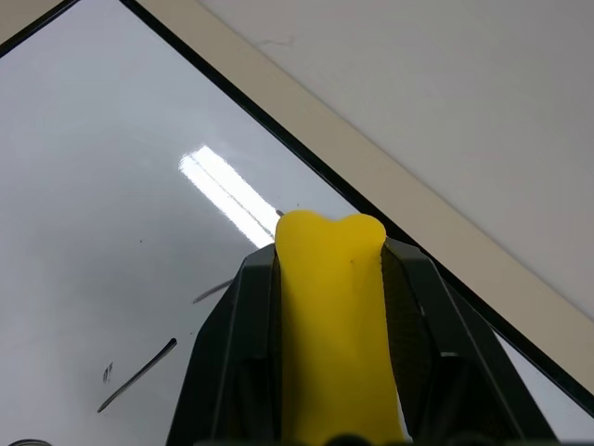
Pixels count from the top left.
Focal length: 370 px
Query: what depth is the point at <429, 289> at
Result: 0.07 m
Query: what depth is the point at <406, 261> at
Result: 0.08 m
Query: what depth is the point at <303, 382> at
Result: 0.08 m
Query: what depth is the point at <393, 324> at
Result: 0.08 m
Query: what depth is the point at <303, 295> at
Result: 0.09 m
